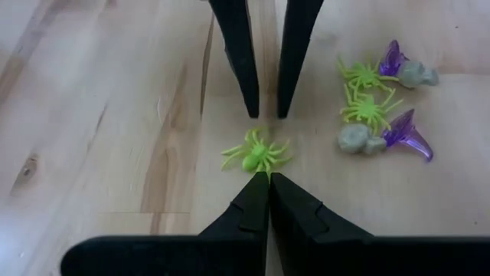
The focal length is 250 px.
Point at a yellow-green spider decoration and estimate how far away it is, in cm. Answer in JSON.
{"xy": [261, 156], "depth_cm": 11.6}
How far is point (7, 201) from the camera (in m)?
0.113
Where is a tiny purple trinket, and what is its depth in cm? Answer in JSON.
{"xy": [393, 60], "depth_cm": 13.8}
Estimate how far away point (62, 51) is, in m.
0.162
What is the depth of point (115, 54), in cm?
15.8
